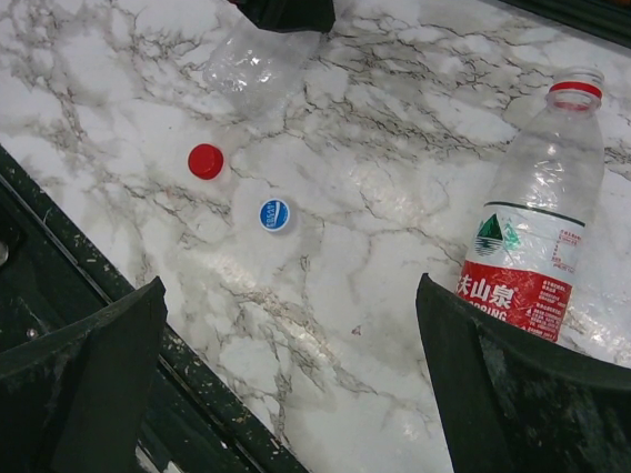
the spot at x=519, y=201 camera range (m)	0.262
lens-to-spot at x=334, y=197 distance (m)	0.361
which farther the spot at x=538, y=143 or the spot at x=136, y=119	spot at x=136, y=119
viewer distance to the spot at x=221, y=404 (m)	0.370
